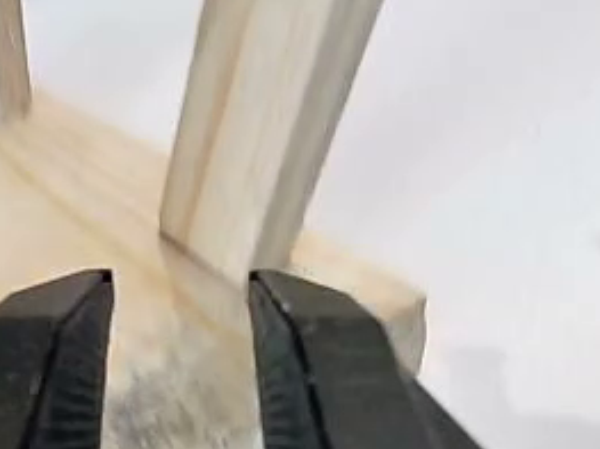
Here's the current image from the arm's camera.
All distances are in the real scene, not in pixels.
How much is the distance from the point at x=560, y=411 to the point at x=475, y=397? Round it. 2 cm
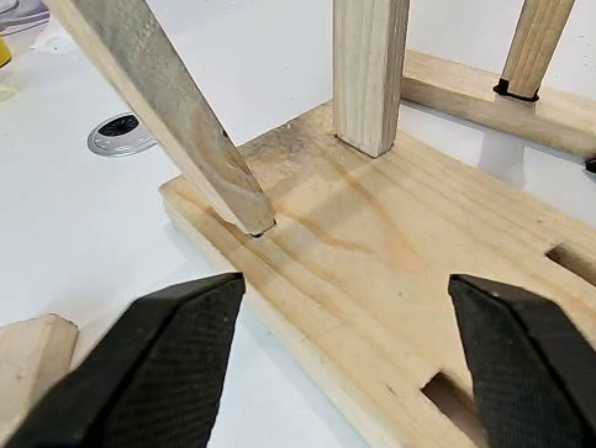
How much is the distance from the point at x=267, y=433 to the point at x=225, y=244? Round it. 9 cm
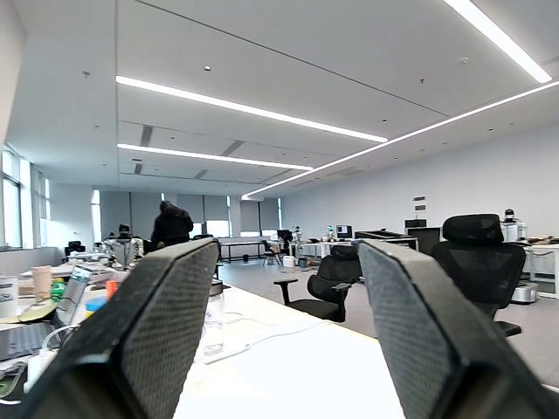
How much is the distance from the point at x=502, y=255 to the point at x=306, y=340? Round it. 113 cm
